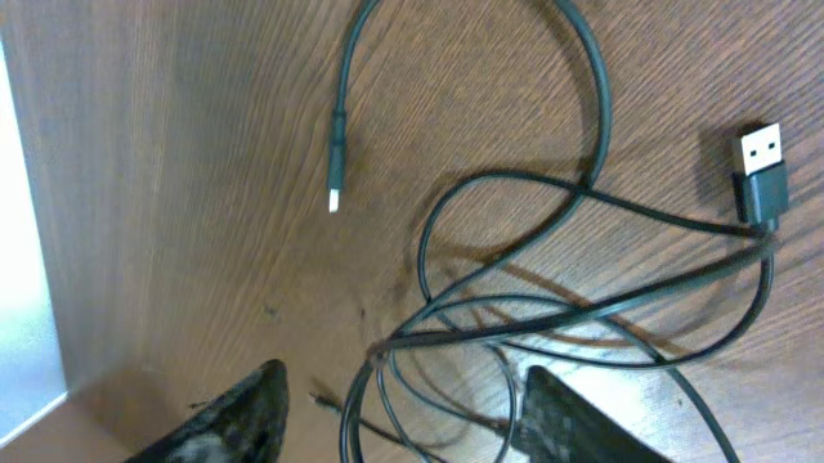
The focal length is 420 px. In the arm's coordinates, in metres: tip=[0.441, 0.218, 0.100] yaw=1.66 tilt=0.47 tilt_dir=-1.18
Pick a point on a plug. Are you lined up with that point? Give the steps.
Plug: pixel (760, 178)
Where the gripper would land: (519, 191)
Error right in the image ~ 0.074 m
Error up in the image ~ 0.024 m
Image right, in the arm's axes = (cos(yaw), sin(yaw)) = (cos(1.66), sin(1.66)) = (-0.089, 0.996)
Image up, in the arm's axes = (-sin(yaw), cos(yaw)) = (-0.996, -0.089)
Move = error right * image right + error up * image up = 0.074 * (-0.089, 0.996) + 0.024 * (-0.996, -0.089) = (-0.030, 0.072) m
Target = tip + move = (0.441, 0.218) + (-0.030, 0.072) = (0.411, 0.290) m
Length of the move = sqrt((-0.030)**2 + 0.072**2) = 0.078 m
Lined up (within 0.02 m)? 0.078 >= 0.02, so no
